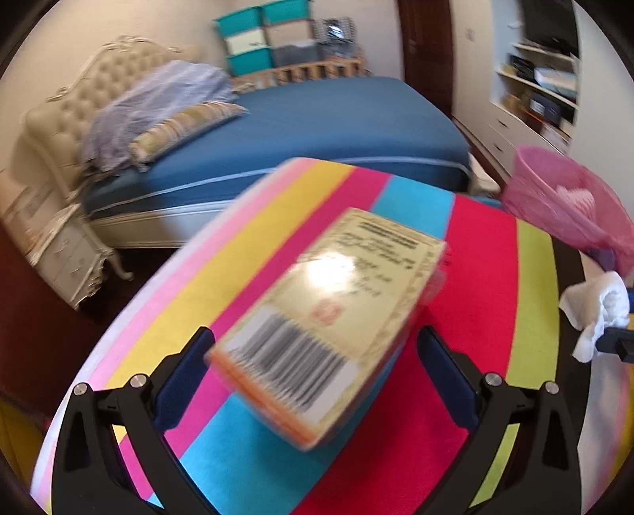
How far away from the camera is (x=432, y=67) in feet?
7.537

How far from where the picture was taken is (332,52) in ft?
6.790

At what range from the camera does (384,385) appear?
4.08 inches

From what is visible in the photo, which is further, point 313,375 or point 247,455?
point 247,455

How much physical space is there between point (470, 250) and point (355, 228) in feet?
0.341

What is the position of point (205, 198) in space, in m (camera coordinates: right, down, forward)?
(-0.411, -0.232, 0.816)

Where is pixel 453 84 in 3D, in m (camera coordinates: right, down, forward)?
(1.936, -2.509, 2.381)

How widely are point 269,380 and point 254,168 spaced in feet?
2.449

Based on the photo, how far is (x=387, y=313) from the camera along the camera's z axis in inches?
2.98

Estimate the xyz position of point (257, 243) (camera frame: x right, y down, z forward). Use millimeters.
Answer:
(-44, -13, 178)

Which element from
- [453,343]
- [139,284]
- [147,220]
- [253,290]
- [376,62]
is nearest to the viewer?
[453,343]

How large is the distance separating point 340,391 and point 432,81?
387.0 centimetres

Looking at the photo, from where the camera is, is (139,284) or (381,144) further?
(139,284)

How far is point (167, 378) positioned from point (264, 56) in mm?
3320

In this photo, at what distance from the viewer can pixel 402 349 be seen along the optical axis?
0.374ft

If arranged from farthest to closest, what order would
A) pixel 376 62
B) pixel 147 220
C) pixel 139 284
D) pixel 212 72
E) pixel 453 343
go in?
1. pixel 376 62
2. pixel 212 72
3. pixel 139 284
4. pixel 147 220
5. pixel 453 343

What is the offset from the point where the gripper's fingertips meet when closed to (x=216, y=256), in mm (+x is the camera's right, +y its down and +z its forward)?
(-76, -39, 45)

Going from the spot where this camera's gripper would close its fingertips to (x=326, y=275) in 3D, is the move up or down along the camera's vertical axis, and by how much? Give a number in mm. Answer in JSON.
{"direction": "up", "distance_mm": 30}

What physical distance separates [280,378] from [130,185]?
1165 mm

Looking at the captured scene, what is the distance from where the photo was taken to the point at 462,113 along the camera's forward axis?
1.867 metres

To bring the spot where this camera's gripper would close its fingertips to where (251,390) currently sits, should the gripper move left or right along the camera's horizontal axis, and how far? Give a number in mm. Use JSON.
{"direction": "left", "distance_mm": 19}

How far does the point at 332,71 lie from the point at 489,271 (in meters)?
3.034

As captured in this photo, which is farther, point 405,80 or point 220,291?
point 405,80

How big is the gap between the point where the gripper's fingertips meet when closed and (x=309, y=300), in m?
0.053

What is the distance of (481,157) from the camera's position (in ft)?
5.419

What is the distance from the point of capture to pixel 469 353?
10.5cm

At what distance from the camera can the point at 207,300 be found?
149mm
